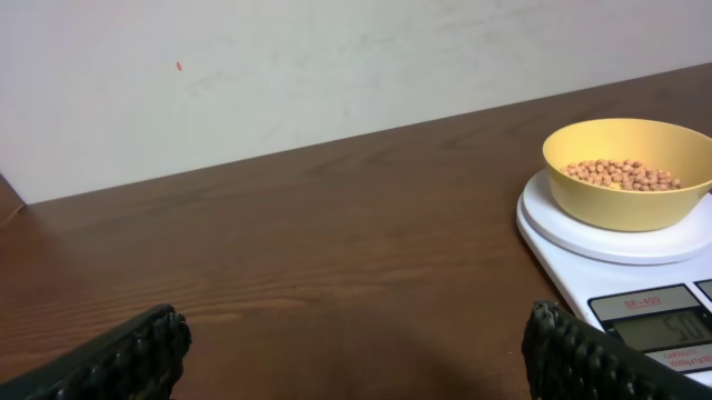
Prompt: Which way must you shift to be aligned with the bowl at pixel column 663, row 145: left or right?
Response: Right

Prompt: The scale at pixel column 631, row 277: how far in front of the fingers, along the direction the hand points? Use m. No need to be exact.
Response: ~0.14 m

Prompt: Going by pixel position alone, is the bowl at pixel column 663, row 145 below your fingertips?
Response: No

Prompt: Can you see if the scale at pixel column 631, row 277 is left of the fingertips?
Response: No

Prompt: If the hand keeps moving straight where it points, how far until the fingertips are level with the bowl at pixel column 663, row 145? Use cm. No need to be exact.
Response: ~22 cm

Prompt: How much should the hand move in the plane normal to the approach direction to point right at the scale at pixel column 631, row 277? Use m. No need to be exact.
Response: 0.20 m to the right, 0.09 m down

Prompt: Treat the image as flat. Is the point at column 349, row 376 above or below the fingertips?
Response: Below

